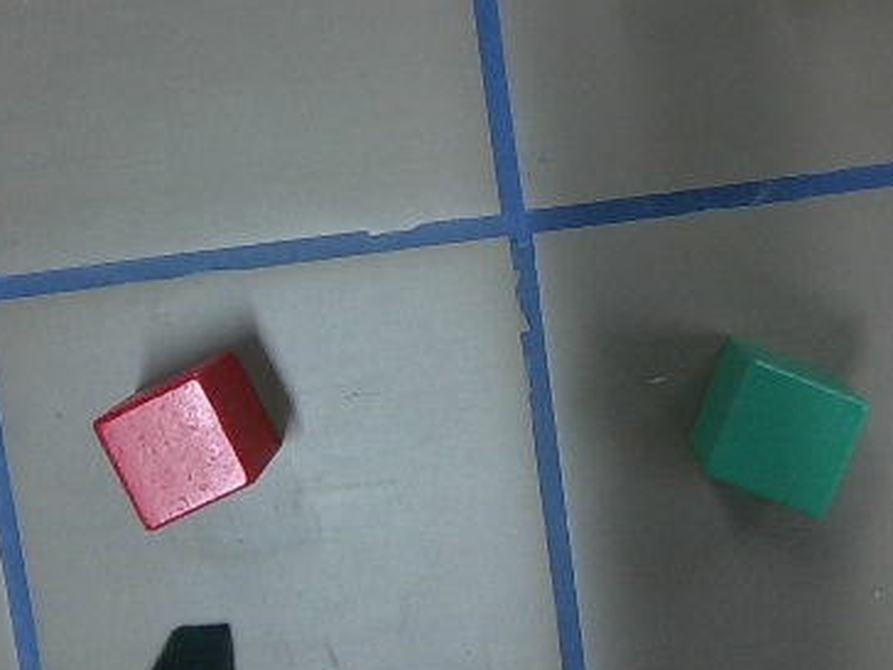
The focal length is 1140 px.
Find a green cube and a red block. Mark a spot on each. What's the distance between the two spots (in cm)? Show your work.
Green cube: pixel (776, 433), depth ≈ 43.5 cm
Red block: pixel (192, 440), depth ≈ 44.5 cm
Offset in the image plane ≈ 22.6 cm
Depth offset = 44.5 − 43.5 = 1.0 cm
Distance = √(offset in the image plane² + depth offset²) = √(22.6² + 1.0²) = 22.6 cm
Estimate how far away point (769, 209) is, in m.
0.479
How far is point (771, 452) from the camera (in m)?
0.436
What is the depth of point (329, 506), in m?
0.498
